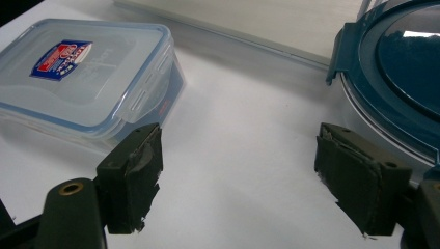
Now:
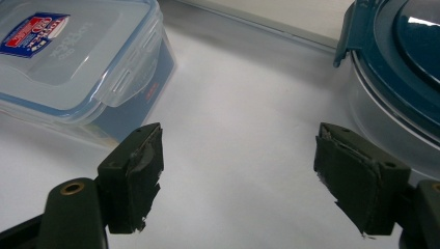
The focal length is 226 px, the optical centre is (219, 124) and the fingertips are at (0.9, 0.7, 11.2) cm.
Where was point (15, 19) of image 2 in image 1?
[44, 46]
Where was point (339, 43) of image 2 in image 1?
[330, 64]
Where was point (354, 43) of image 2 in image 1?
[342, 65]
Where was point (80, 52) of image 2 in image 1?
[102, 75]
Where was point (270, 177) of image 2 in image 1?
[271, 185]
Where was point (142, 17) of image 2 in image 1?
[156, 43]
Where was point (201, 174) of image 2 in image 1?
[206, 184]
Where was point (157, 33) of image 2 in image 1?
[169, 57]
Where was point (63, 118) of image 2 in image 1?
[88, 133]
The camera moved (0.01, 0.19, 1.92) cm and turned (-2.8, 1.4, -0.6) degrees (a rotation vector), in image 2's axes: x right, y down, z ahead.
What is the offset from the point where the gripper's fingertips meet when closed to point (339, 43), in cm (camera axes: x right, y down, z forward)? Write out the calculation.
Same point in image 1: (330, 64)
Lens distortion: small
Without the rotation = (330, 64) rotated by (2.8, -1.4, 0.6) degrees = (325, 54)
Disparity in x = 325 - 339 = -14 px
Pixels from centre = 325 - 219 = 106 px
Depth = (focal length × move right - pixels from centre × move ahead) / disparity = (226 × 0.01 - 106 × 1.92) / (-14) = (2.26 - 203.52) / (-14) = -201.26 / (-14) = 14.4 cm
Right of the camera = (x - centre x) × depth / focal length = (339 - 219) × 14.4 / 226 = 7.6 cm
Down from the camera = (y - centre y) × depth / focal length = (43 - 124) × 14.4 / 226 = -5.2 cm
Offset = (right, down, depth) - fingertips = (7.6, -5.2, 14.4) - (0.9, 0.7, 11.2) = (6.7, -5.9, 3.2) cm
Between the fingers? no
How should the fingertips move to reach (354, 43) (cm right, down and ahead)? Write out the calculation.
Same point in image 1: (342, 65)
Lens distortion: small
Without the rotation = (342, 65) rotated by (2.8, -1.4, 0.6) degrees = (337, 55)
Disparity in x = 337 - 354 = -17 px
Pixels from centre = 337 - 219 = 118 px
Depth = (focal length × move right - pixels from centre × move ahead) / disparity = (226 × 0.01 - 118 × 1.92) / (-17) = (2.26 - 226.56) / (-17) = -224.3 / (-17) = 13.2 cm
Right of the camera = (x - centre x) × depth / focal length = (354 - 219) × 13.2 / 226 = 7.9 cm
Down from the camera = (y - centre y) × depth / focal length = (43 - 124) × 13.2 / 226 = -4.7 cm
Offset = (right, down, depth) - fingertips = (7.9, -4.7, 13.2) - (0.9, 0.7, 11.2) = (7.0, -5.4, 2.0) cm
Between the fingers? no
